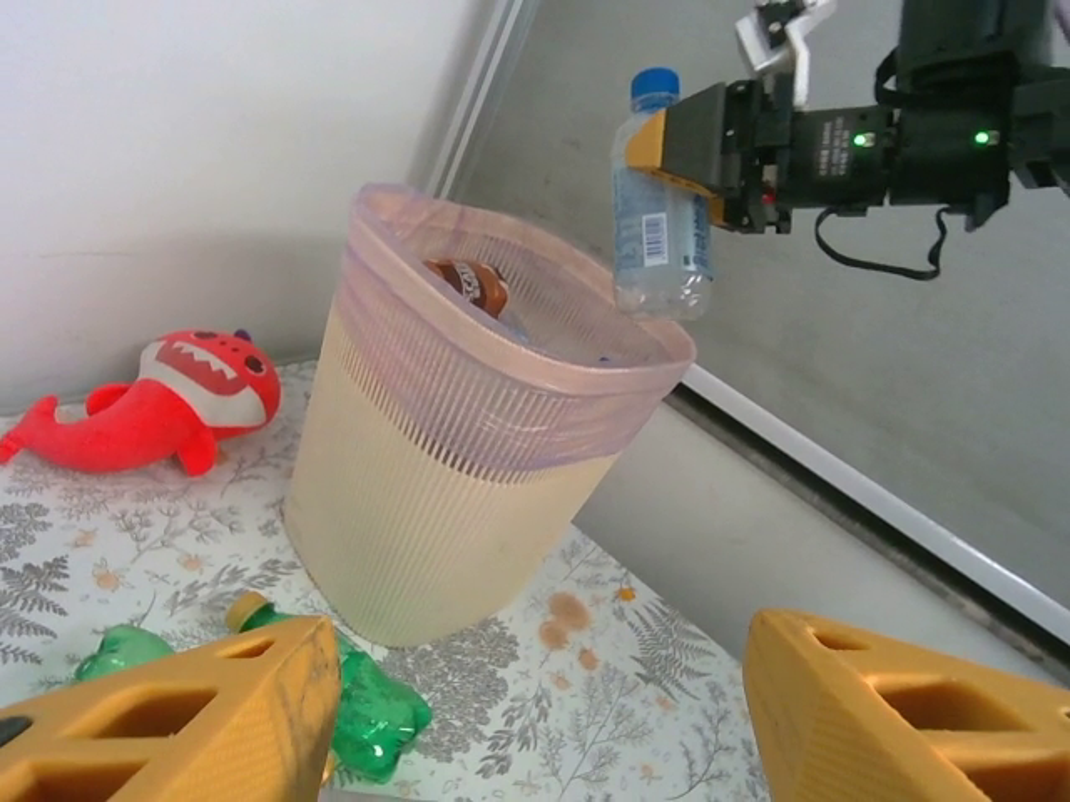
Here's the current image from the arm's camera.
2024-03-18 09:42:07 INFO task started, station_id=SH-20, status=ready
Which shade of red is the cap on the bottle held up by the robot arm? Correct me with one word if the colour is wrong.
Blue
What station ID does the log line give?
The station ID is SH-20.
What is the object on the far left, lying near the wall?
It is a red and white plush shark toy.
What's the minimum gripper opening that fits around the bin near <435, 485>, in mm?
235 mm
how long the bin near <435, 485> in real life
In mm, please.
370 mm
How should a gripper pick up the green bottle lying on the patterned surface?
Gently, around its middle.
